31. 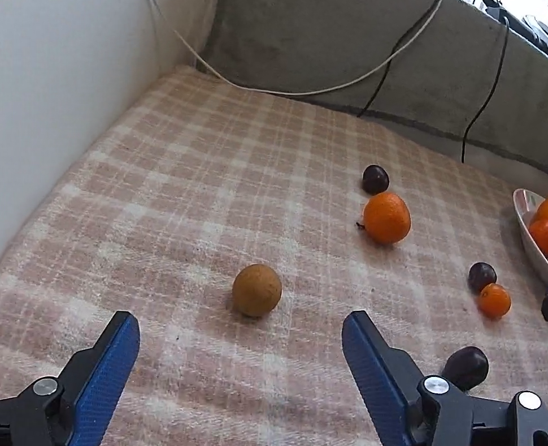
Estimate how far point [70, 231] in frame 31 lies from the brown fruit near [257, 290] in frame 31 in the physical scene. approximately 115 mm
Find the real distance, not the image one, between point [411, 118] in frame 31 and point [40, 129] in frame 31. approximately 412 mm
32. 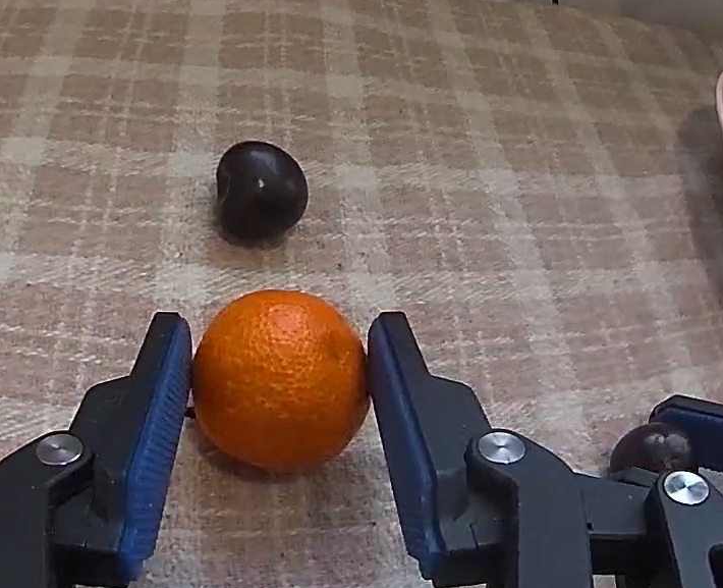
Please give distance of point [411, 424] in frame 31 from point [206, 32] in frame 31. approximately 428 mm
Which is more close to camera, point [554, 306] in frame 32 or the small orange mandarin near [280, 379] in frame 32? the small orange mandarin near [280, 379] in frame 32
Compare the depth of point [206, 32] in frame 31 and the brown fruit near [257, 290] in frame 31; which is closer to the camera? the brown fruit near [257, 290] in frame 31
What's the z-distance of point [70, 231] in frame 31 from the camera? approximately 180 mm
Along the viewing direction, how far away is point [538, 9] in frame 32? approximately 275 mm
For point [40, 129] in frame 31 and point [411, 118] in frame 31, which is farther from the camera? point [411, 118] in frame 31
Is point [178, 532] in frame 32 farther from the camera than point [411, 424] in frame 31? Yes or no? yes
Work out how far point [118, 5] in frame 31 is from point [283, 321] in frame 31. approximately 246 mm
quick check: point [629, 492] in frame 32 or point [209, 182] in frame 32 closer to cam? point [629, 492] in frame 32
